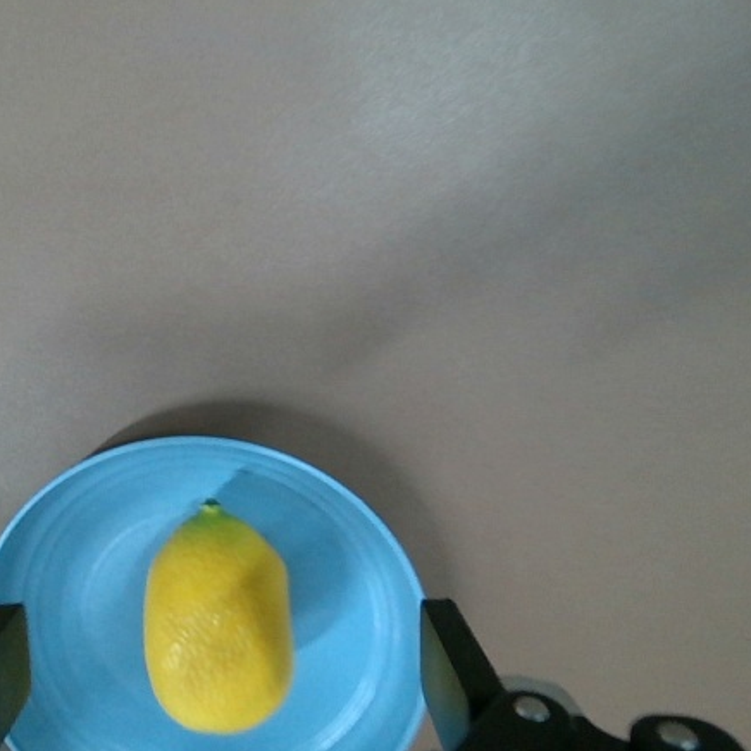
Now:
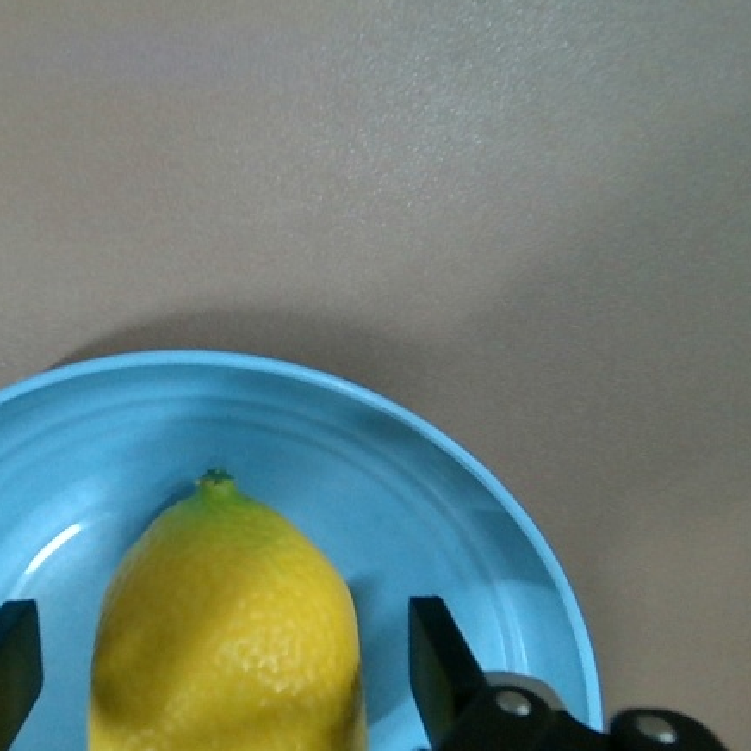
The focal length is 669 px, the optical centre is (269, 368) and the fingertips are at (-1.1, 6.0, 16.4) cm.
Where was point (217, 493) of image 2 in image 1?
[211, 514]
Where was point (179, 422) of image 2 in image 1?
[191, 468]
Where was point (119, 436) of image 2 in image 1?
[156, 476]
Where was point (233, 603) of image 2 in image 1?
[217, 574]
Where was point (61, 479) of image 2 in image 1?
[123, 498]
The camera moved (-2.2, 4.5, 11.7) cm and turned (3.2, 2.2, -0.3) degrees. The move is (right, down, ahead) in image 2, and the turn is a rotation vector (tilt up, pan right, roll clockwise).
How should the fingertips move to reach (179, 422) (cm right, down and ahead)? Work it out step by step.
Same point in image 1: (191, 468)
Lens distortion: small
With the camera's turn undone = (191, 468) rotated by (-3.2, -2.2, 0.3) degrees = (163, 507)
Disparity in y = 507 - 422 = 85 px
Pixels from centre = 507 - 368 = 139 px
Depth = (focal length × move down - pixels from centre × move ahead) / disparity = (669 × 4.5 - 139 × 11.7) / 85 = (3010.5 - 1626.3) / 85 = 1384.2 / 85 = 16.3 cm
Right of the camera = (x - centre x) × depth / focal length = (179 - 269) × 16.3 / 669 = -2.2 cm
Down from the camera = (y - centre y) × depth / focal length = (422 - 368) × 16.3 / 669 = 1.3 cm
From the fingertips = (right, down, depth) - fingertips = (-2.2, 1.3, 16.3) - (-1.1, 6.0, 16.4) = (-1.1, -4.7, -0.1) cm
Is that point where the fingertips would close? no
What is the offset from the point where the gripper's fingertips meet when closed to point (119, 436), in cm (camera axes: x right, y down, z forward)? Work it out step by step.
Same point in image 1: (156, 476)
Lens distortion: small
With the camera's turn undone = (156, 476) rotated by (-3.2, -2.2, 0.3) degrees = (127, 515)
Disparity in y = 515 - 436 = 79 px
Pixels from centre = 515 - 368 = 147 px
Depth = (focal length × move down - pixels from centre × move ahead) / disparity = (669 × 4.5 - 147 × 11.7) / 79 = (3010.5 - 1719.9) / 79 = 1290.6 / 79 = 16.3 cm
Right of the camera = (x - centre x) × depth / focal length = (119 - 269) × 16.3 / 669 = -3.7 cm
Down from the camera = (y - centre y) × depth / focal length = (436 - 368) × 16.3 / 669 = 1.7 cm
From the fingertips = (right, down, depth) - fingertips = (-3.7, 1.7, 16.3) - (-1.1, 6.0, 16.4) = (-2.6, -4.3, -0.1) cm
Is that point where the fingertips would close? no
